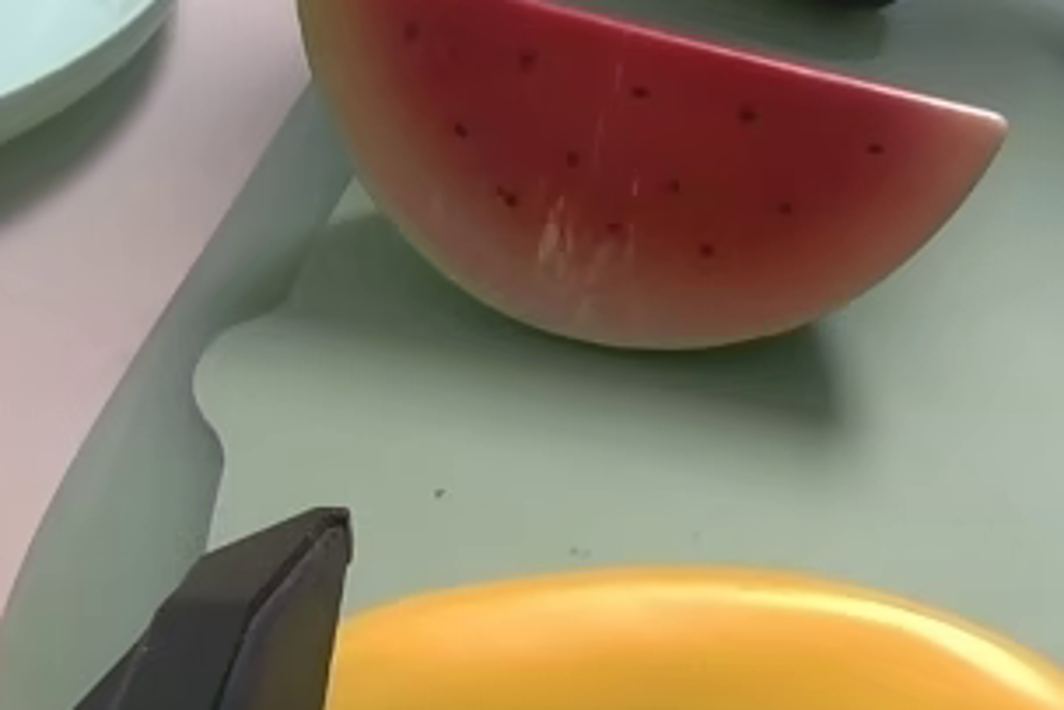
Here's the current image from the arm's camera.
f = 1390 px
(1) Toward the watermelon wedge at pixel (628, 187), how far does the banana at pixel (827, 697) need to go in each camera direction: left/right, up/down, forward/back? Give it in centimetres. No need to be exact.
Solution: 3 centimetres left, 9 centimetres up, 5 centimetres forward
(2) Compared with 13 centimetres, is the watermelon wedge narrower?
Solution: yep
